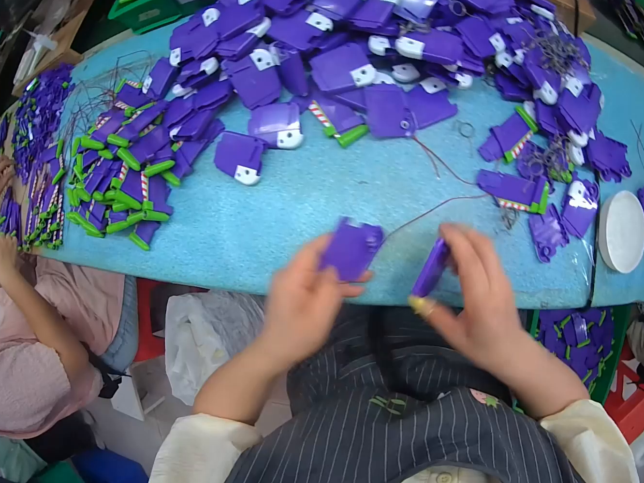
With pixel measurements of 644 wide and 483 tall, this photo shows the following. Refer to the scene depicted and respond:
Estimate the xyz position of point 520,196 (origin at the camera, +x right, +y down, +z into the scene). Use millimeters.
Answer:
(220, -51, 273)

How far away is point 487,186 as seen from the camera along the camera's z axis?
28.3cm

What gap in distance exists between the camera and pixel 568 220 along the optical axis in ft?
0.870

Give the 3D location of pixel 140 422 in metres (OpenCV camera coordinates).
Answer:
(-0.884, 0.855, 1.018)

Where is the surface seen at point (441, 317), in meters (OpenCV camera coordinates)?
(0.107, 0.068, 0.244)

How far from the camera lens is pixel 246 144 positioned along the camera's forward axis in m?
0.304

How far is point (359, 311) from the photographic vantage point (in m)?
0.449

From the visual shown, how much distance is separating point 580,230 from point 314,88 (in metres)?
0.366

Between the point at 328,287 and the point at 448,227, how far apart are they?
11.7cm

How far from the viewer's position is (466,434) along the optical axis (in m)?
0.188

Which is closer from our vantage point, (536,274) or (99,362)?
(536,274)

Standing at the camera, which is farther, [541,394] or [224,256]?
[224,256]

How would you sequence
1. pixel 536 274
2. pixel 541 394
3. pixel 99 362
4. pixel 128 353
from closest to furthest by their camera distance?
pixel 541 394 < pixel 536 274 < pixel 99 362 < pixel 128 353

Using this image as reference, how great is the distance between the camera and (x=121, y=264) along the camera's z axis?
37.4cm

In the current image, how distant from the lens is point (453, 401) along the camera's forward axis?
0.219 m

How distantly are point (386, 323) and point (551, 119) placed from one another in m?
0.349

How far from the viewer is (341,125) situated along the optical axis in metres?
0.300

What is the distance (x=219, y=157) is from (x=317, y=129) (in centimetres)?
11.6

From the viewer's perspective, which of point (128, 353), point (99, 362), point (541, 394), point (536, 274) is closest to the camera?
point (541, 394)

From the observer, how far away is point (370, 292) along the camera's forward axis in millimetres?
308

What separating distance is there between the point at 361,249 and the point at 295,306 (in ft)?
0.275

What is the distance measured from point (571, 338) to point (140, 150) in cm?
91.4

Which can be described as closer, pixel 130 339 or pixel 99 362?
pixel 99 362
